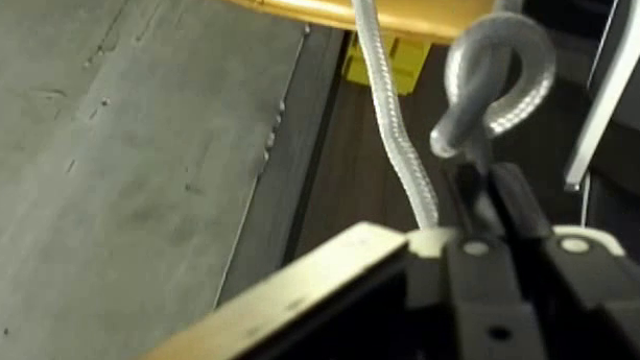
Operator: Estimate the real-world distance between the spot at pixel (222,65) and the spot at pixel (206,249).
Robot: 17.3 cm
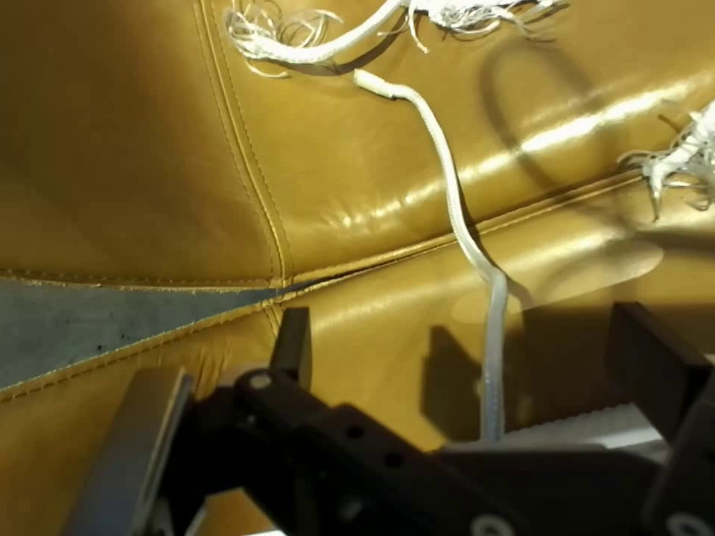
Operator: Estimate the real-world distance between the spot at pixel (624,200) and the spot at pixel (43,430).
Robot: 27.8 cm
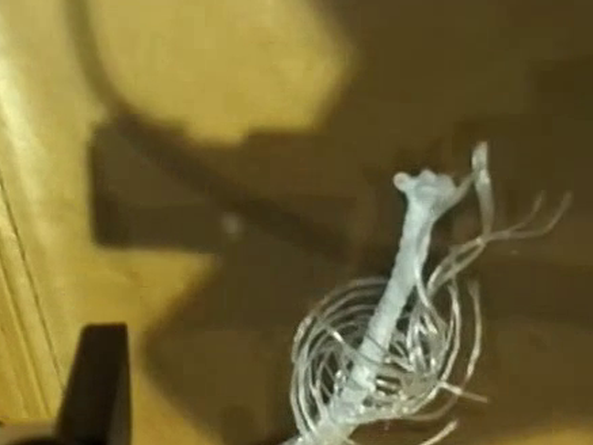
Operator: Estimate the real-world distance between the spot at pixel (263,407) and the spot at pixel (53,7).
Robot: 10.9 cm
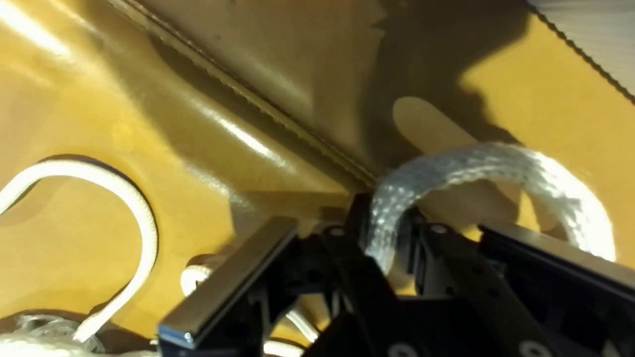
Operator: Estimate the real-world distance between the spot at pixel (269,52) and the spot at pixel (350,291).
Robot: 10.8 cm
